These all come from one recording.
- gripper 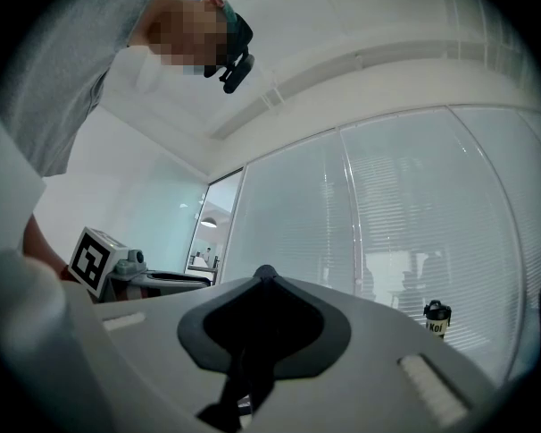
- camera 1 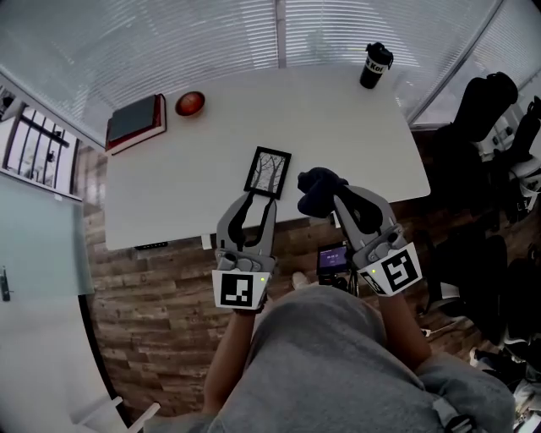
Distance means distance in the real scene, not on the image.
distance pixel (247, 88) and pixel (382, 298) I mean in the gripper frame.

About 2.65 meters

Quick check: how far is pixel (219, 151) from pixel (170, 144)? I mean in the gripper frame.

About 0.90 meters

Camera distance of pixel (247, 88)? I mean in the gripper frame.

About 1.51 meters

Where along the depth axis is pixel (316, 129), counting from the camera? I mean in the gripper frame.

About 1.15 meters

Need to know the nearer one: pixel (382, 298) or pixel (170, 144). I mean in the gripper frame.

Pixel (382, 298)

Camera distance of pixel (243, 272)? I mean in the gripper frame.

About 1.07 meters

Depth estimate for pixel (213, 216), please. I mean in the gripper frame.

About 2.10 meters

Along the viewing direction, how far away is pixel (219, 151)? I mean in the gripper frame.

About 2.32 meters

